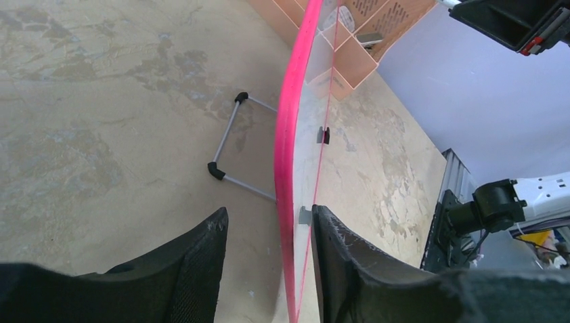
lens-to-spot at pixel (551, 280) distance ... 34 mm
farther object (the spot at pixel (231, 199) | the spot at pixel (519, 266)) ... the spot at pixel (519, 266)
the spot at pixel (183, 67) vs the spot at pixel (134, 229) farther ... the spot at pixel (183, 67)
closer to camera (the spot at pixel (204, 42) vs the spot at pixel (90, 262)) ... the spot at pixel (90, 262)
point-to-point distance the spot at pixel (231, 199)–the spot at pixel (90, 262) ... 155 mm
